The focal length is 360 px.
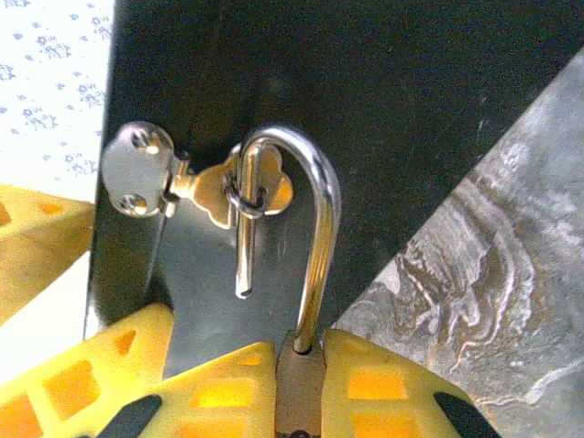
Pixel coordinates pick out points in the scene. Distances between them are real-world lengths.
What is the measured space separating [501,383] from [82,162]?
0.644 meters

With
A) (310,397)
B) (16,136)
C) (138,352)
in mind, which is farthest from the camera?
(16,136)

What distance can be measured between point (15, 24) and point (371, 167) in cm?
68.9

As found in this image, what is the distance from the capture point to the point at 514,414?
0.074 metres

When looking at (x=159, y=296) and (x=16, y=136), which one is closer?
(x=159, y=296)

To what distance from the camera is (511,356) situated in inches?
3.01

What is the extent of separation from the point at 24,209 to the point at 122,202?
1.41 inches

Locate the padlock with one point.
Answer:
(319, 246)

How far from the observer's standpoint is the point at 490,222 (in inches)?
3.39

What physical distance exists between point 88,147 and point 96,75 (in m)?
0.120

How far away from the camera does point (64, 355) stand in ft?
0.277

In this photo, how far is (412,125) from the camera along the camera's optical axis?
3.51 inches

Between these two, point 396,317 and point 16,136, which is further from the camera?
point 16,136

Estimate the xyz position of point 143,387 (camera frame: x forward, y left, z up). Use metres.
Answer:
(0.089, 0.037, -0.042)

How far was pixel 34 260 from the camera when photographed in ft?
0.364

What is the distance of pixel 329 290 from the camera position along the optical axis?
0.410ft

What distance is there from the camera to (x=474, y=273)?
0.087 m

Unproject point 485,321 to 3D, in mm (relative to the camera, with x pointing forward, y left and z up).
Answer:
(83, -45, -24)
